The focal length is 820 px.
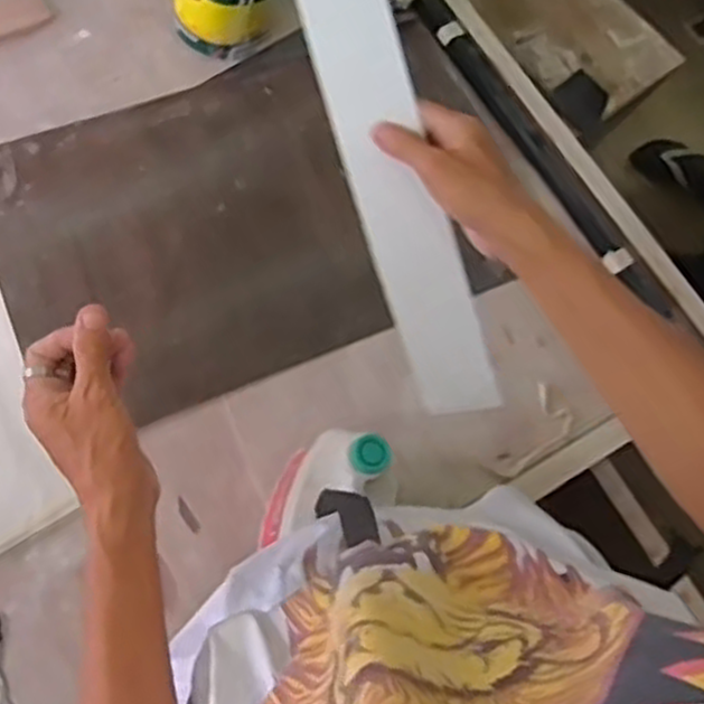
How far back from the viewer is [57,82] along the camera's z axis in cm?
112.7

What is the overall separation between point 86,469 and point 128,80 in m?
0.847

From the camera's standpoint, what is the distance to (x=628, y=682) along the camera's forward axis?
12.15 inches

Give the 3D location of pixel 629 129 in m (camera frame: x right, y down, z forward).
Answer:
(0.589, -0.493, 1.863)

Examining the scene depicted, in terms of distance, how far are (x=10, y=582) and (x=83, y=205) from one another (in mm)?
489

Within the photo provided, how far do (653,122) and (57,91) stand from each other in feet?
4.337

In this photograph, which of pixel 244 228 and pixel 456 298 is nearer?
pixel 456 298

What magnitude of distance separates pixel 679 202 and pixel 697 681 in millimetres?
1634

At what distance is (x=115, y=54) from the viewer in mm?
1178

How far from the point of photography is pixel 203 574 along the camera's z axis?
3.389 ft

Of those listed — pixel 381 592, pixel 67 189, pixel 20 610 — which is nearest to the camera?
pixel 381 592

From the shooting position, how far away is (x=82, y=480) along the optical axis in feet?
1.579

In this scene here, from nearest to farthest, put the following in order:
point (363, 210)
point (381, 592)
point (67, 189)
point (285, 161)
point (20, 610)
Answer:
1. point (381, 592)
2. point (363, 210)
3. point (20, 610)
4. point (67, 189)
5. point (285, 161)

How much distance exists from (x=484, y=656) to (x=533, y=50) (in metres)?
1.222

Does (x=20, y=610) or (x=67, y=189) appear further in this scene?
(x=67, y=189)

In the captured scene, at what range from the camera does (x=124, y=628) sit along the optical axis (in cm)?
45.6

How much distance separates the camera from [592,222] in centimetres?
130.2

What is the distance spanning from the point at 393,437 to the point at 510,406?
16.1 cm

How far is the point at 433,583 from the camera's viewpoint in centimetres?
42.9

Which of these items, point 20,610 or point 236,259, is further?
point 236,259

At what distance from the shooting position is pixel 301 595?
51.0 centimetres

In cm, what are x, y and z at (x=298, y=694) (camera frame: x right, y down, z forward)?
(-2.9, 16.1, 41.7)

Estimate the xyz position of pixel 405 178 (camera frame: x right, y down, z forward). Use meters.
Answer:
(0.037, -0.129, 0.604)
